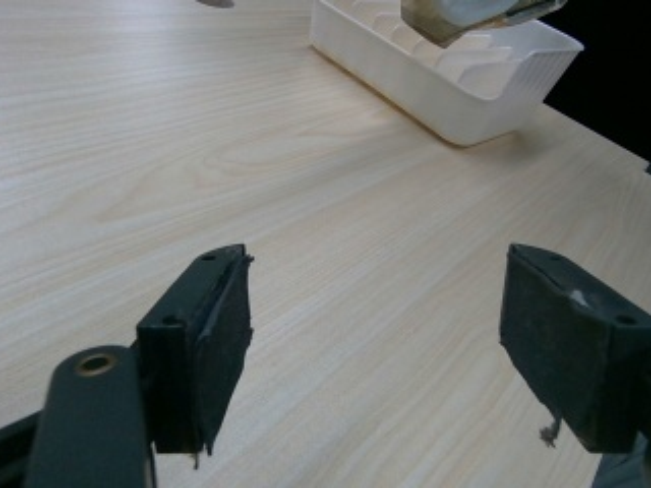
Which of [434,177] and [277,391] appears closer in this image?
[277,391]

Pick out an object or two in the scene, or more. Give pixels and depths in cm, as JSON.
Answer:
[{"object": "rack", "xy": [460, 92], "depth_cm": 34.4}]

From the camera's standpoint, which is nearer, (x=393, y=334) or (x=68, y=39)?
(x=393, y=334)

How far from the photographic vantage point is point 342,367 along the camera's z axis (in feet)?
0.65

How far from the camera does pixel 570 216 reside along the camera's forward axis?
34.7 cm

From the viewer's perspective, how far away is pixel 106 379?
6.4 cm

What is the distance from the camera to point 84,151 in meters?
0.26

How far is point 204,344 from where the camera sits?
7.2 cm

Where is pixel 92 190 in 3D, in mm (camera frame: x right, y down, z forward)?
(-123, -29, 238)

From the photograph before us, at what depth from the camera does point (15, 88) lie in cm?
28.4

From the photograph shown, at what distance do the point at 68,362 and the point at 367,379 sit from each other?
14.6 centimetres

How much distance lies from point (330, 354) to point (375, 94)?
0.30 m

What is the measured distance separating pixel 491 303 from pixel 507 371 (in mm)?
44

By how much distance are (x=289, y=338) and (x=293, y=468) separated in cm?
5.6

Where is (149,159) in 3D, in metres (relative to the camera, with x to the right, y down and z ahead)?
(-0.105, -0.051, 0.268)

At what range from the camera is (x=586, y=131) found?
50.1 cm

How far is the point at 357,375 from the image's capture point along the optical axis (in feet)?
0.64

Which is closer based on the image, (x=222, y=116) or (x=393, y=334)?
(x=393, y=334)
